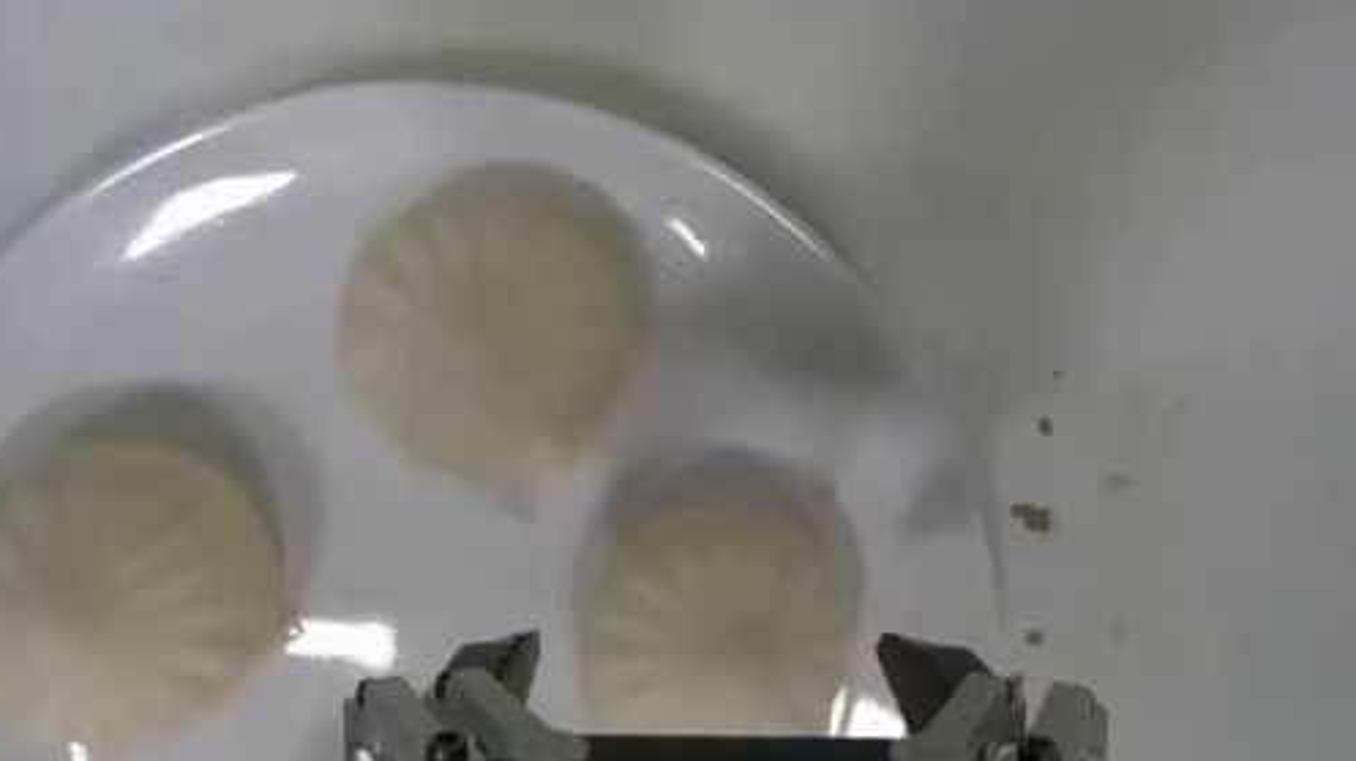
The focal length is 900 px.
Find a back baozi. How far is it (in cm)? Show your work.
Pixel: (713, 598)
Edges: (579, 617), (855, 617)
Span in the image = 855 - 579 = 276 px
Physical span ≈ 8.3 cm
Depth = focal length * physical span / span in the image = 900 * 8.3 / 276 = 27.1 cm
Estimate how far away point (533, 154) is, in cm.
24.3
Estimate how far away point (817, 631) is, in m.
0.27
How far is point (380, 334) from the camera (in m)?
0.25
